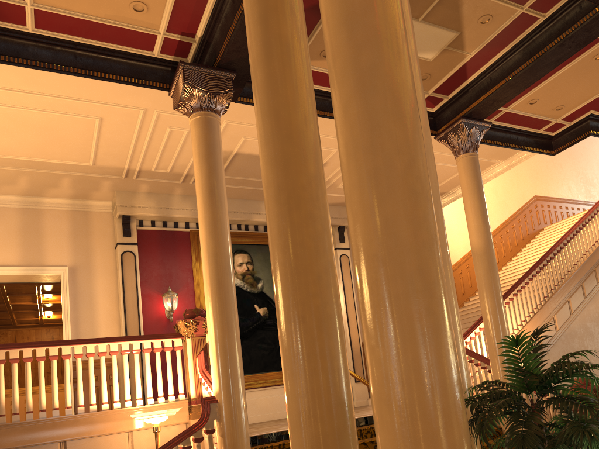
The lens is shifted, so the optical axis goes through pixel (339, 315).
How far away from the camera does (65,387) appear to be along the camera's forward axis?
5960 mm

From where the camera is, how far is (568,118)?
9.17m

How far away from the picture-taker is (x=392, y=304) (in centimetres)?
185

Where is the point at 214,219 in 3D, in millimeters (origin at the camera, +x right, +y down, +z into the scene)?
(-1442, -1089, 5795)

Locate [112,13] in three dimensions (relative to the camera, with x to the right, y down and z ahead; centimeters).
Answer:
(-245, -320, 538)

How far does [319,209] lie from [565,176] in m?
17.8

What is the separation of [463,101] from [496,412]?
697 centimetres

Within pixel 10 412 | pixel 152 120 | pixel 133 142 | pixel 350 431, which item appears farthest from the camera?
pixel 10 412

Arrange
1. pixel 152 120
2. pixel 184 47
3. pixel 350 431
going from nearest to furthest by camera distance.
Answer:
1. pixel 350 431
2. pixel 184 47
3. pixel 152 120

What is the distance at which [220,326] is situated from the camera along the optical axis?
561 cm

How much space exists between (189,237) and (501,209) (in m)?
9.91

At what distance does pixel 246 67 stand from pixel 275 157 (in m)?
4.06

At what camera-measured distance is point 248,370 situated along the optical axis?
10.8 m

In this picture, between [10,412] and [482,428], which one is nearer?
[482,428]

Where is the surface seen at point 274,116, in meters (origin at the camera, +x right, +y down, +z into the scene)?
(-0.36, -1.07, 2.73)

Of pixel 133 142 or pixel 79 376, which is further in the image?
pixel 133 142

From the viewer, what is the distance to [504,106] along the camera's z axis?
8.42 meters

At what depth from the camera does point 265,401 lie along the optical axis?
10.8m

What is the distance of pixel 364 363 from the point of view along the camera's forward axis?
12071 millimetres

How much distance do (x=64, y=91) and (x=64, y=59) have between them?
3.61 feet

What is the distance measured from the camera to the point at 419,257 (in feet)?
6.14

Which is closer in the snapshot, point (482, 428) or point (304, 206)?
point (482, 428)

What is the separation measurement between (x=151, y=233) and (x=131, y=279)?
1.08 metres
